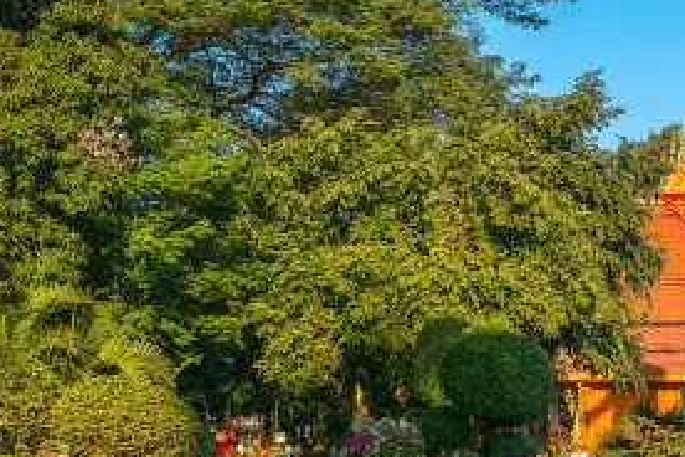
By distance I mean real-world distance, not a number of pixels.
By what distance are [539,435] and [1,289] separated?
1146 cm

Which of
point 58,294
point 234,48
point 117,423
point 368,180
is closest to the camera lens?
point 117,423

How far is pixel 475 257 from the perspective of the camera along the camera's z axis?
80.4 feet

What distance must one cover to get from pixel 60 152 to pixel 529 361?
842 cm

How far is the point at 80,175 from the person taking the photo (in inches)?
978

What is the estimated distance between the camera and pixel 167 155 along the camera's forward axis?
28.3 metres

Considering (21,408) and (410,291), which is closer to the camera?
(21,408)

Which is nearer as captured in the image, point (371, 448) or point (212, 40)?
point (371, 448)

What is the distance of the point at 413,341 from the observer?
2436cm

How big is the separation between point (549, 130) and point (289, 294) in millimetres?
4999

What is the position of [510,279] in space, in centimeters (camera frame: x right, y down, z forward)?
(252, 76, 2417)

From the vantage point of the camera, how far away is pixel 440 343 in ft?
72.8

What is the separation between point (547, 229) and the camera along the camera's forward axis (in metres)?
24.9

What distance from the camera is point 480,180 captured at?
2530 cm

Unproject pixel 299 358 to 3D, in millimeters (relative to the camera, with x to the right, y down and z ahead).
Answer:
(-690, 2074, 25740)

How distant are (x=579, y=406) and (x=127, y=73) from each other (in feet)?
44.5

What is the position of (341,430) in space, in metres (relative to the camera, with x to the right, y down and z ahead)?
(-0.03, 3.59, 28.63)

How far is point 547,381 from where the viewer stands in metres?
20.7

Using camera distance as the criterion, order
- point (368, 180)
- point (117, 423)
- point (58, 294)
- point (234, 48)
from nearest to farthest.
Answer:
point (117, 423)
point (58, 294)
point (368, 180)
point (234, 48)

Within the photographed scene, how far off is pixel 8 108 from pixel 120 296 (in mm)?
5393

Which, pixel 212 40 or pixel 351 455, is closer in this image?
pixel 351 455

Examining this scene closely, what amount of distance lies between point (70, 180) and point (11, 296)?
199 cm

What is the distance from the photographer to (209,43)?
103 feet
